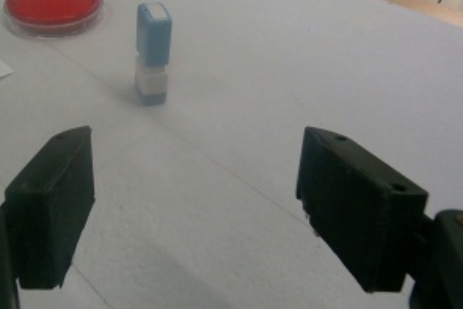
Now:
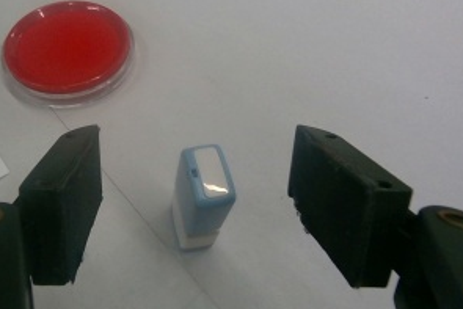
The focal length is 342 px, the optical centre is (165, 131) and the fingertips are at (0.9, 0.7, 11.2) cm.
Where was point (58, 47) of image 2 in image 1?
[46, 1]
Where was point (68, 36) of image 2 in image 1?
out of view
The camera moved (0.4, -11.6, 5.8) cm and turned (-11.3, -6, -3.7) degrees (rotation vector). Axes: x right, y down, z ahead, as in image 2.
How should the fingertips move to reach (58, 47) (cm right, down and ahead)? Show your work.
In image 1: (46, 1)
Lens distortion: small
Corrected for the turn = (46, 1) rotated by (11.3, 6, 3.7) degrees = (86, -85)
Parallax in y = -85 - 47 = -132 px
Pixels from centre = -85 - 131 = -216 px
Depth = (focal length · move down - pixels from centre · move ahead) / parallax = (342 · (-11.6) - (-216) · 5.8) / (-132) = (-3967.2 - (-1252.8)) / (-132) = -2714.4 / (-132) = 20.6 cm
Right of the camera = (x - centre x) · depth / focal length = (58 - 165) · 20.6 / 342 = -6.4 cm
Down from the camera = (y - centre y) · depth / focal length = (47 - 131) · 20.6 / 342 = -5.1 cm
From the fingertips = (right, down, depth) - fingertips = (-6.4, -5.1, 20.6) - (0.9, 0.7, 11.2) = (-7.3, -5.8, 9.4) cm
Between the fingers? no
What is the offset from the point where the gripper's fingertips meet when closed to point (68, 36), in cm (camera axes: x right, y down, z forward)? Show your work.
In image 1: out of view, so can't triangulate
Estimated depth ≈ 21.1 cm
Right of the camera = (x - centre x) · depth / focal length = (68 - 165) · 21.1 / 342 = -6.0 cm
Down from the camera = (y - centre y) · depth / focal length = (36 - 131) · 21.1 / 342 = -5.9 cm
From the fingertips = (right, down, depth) - fingertips = (-6.0, -5.9, 21.1) - (0.9, 0.7, 11.2) = (-6.9, -6.6, 9.9) cm
Between the fingers? no
